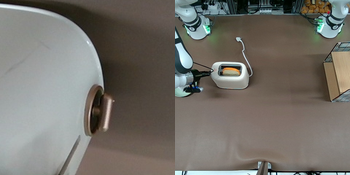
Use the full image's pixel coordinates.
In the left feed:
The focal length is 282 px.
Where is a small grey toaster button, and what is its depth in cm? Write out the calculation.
Position in the image: (106, 113)
Edge pixels: (93, 135), (102, 87)
Apparent span = sqrt((102 - 93)**2 + (135 - 87)**2) = 49 px
Real span ~ 3.8 cm
Depth = focal length * real span / apparent span = 282 * 3.8 / 49 = 21.9 cm
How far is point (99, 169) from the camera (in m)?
0.334
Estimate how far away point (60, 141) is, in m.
0.168
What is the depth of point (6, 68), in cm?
15.9
